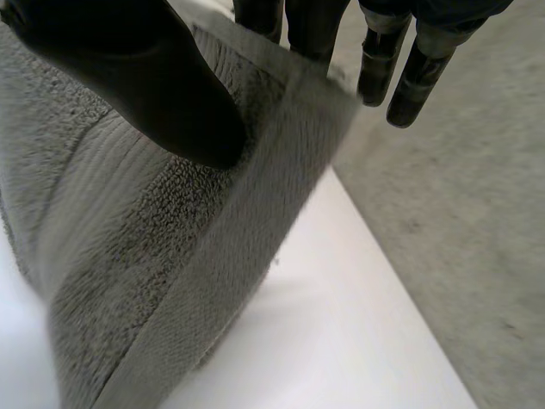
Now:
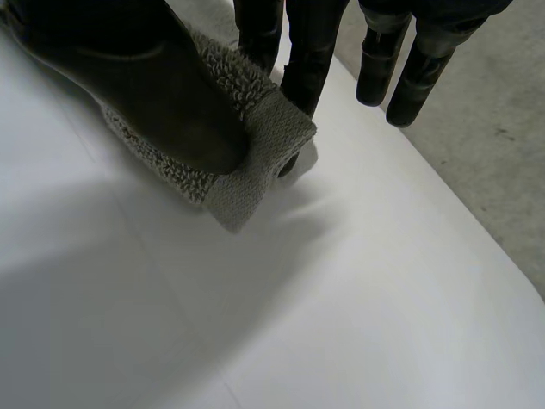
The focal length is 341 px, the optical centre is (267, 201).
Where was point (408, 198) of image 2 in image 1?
[400, 385]
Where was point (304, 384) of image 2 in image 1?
out of view
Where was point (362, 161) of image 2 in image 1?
[359, 340]
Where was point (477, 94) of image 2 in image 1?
[486, 283]
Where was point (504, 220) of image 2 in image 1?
out of view
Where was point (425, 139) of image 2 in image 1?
[433, 311]
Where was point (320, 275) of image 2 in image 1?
out of view
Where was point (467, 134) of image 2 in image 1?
[474, 319]
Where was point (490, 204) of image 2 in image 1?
[494, 399]
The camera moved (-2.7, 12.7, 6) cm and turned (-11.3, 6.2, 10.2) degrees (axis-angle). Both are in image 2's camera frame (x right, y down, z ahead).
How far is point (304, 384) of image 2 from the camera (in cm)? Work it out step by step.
Match in image 1: out of view, so can't triangulate
Depth by eye ≈ 23.4 cm
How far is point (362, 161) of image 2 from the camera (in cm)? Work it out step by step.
Match in image 1: (359, 340)
Lens distortion: small
Without the rotation = (359, 340) rotated by (11.3, -6.2, -10.2) degrees = (332, 251)
Shift in y = 251 − 161 = 90 px
Pixels from centre = 251 − 201 = 50 px
Depth = (focal length × move down − pixels from centre × move ahead) ÷ shift = (341 × 12.7 − 50 × 6) ÷ 90 = (4330.7 − 300) ÷ 90 = 4030.7 ÷ 90 = 44.8 cm
